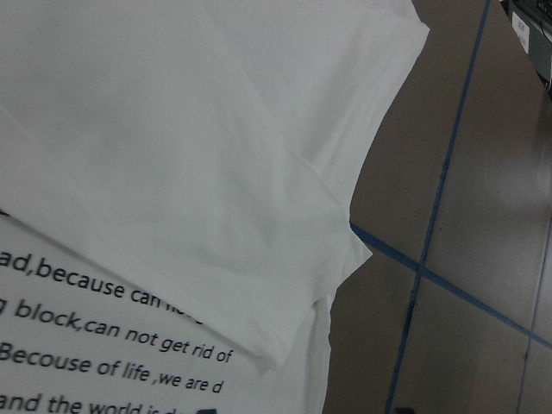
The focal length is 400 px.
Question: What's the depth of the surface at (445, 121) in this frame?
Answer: 47.1 cm from the camera.

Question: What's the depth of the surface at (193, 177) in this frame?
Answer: 25.6 cm from the camera.

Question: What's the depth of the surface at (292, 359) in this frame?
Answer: 31.9 cm from the camera.

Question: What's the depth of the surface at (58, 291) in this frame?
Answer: 21.0 cm from the camera.

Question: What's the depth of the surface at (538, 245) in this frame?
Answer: 69.8 cm from the camera.

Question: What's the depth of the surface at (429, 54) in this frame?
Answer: 44.4 cm from the camera.

